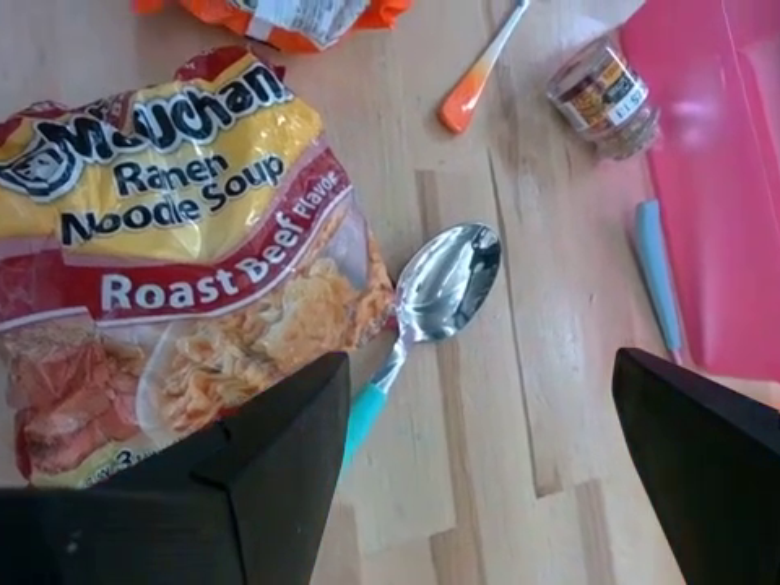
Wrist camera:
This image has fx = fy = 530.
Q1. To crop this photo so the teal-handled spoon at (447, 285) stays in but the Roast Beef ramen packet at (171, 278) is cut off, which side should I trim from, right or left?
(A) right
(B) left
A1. (B) left

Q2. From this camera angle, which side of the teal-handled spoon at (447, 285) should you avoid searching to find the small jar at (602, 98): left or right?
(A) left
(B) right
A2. (A) left

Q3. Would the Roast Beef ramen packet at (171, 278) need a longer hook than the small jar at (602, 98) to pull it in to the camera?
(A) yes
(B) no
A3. (B) no

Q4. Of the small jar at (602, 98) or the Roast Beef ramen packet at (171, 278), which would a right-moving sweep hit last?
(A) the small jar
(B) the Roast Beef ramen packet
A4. (A) the small jar

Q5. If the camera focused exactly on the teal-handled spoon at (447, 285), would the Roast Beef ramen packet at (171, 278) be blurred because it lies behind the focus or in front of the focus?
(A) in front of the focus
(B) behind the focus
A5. (A) in front of the focus

